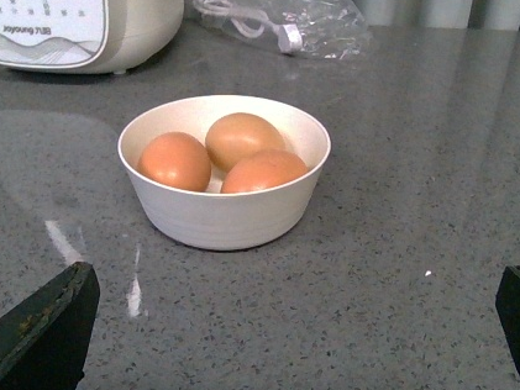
Operator: Is the gripper going to be short of the white bowl at x=211, y=220 even after moving 8 cm in the direction it points?
Robot: yes
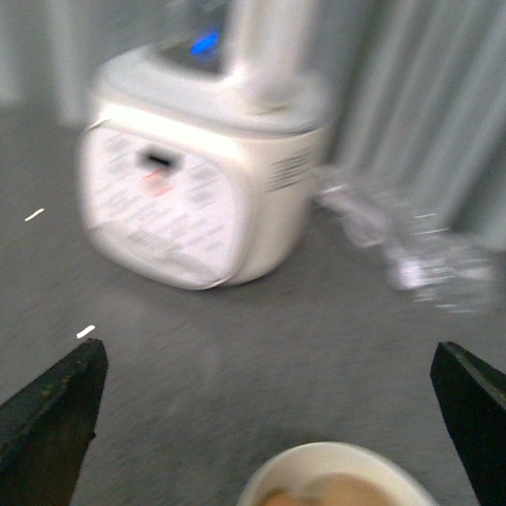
Operator: Is the gripper going to be short of the white bowl at x=292, y=469 even after moving 4.8 cm in the direction it points?
Robot: yes
